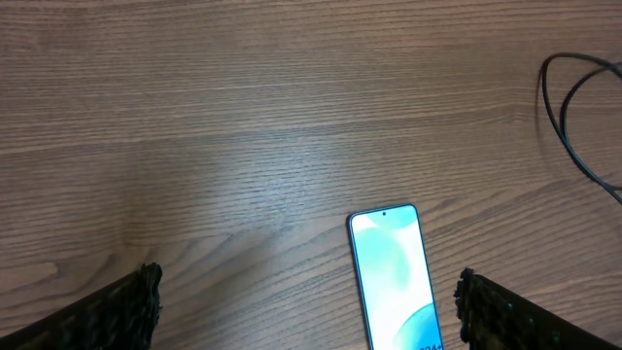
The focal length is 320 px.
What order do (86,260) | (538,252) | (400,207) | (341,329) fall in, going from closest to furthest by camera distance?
(86,260) < (341,329) < (400,207) < (538,252)

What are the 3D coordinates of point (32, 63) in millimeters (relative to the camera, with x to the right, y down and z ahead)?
(-230, -92, 257)

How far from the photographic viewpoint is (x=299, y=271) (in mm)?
293

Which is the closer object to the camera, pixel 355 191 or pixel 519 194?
pixel 355 191

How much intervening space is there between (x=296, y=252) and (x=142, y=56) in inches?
8.87

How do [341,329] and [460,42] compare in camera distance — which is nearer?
[341,329]

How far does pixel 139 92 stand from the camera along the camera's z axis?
276 mm

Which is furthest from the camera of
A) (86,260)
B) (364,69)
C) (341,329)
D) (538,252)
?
(538,252)

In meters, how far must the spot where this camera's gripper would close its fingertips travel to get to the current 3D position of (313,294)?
0.212

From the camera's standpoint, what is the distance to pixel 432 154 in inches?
13.74

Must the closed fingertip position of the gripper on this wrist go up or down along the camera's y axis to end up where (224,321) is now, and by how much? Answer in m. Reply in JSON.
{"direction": "down", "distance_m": 0.091}

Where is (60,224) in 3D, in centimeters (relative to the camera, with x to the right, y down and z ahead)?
(-19.9, 3.8, 24.7)

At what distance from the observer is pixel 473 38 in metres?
0.388

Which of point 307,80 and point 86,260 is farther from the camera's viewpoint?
point 307,80

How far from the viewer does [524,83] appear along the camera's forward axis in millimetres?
401

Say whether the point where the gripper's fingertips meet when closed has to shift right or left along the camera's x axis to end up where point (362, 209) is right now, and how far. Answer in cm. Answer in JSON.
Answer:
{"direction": "right", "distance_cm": 5.1}

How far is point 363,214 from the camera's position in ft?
1.011

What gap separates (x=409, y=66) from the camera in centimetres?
35.6

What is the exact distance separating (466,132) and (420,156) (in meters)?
0.070

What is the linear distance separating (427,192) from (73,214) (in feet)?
1.077

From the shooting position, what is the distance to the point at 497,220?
0.360 meters

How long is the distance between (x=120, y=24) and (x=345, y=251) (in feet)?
0.959

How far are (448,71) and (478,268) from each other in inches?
8.96

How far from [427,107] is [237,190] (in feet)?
0.745

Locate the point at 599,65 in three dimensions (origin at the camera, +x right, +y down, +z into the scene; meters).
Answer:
(0.407, -0.156, 0.444)

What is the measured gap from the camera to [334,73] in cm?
33.0

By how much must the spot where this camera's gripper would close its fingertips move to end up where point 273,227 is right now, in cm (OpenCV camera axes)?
(-3.4, 1.4, 19.6)
